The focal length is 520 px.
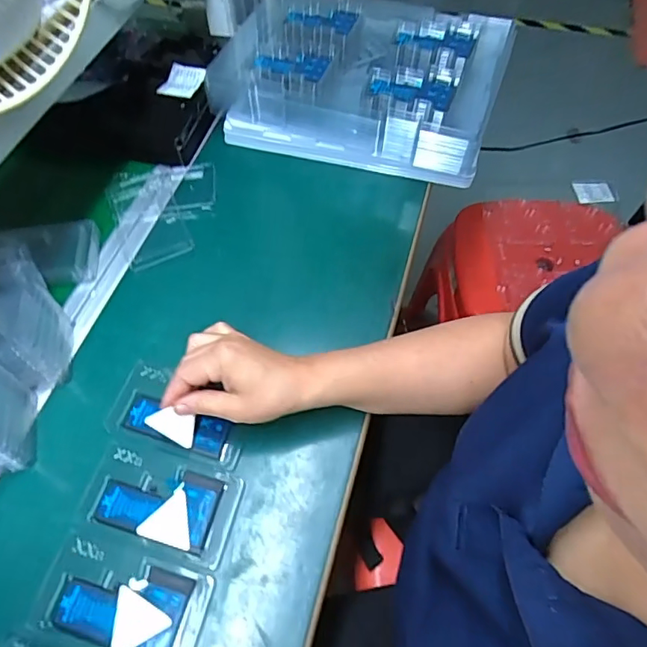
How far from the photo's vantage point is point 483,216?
3.042 feet

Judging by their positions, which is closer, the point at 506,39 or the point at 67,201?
the point at 506,39

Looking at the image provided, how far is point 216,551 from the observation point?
1.388ft

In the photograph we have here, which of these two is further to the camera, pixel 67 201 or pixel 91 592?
pixel 67 201

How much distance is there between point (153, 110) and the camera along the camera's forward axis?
0.652 metres

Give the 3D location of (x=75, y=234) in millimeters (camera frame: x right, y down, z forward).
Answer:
(-282, -102, 561)

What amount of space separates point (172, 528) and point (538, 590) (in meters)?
0.303

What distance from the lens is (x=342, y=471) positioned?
0.461m

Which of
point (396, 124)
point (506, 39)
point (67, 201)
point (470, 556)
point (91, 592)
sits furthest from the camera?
point (67, 201)

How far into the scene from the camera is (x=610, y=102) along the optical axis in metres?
1.641

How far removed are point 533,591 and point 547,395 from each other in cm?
10.7

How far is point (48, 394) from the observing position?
0.490 meters

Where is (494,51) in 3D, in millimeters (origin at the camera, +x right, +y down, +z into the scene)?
(219, -353, 668)

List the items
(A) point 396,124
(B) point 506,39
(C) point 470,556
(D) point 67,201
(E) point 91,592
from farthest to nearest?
1. (D) point 67,201
2. (B) point 506,39
3. (A) point 396,124
4. (E) point 91,592
5. (C) point 470,556

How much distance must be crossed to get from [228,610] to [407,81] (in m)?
0.568

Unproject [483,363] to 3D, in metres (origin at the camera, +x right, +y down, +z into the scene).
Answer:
(0.136, 0.033, 0.458)

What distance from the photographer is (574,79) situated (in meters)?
1.646

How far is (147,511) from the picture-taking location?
432mm

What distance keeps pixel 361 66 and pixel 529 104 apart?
3.594 ft

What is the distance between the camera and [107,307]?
1.782ft

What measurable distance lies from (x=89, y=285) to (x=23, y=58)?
0.244 metres

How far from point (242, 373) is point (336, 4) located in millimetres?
547

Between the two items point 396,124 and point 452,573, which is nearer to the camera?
point 452,573
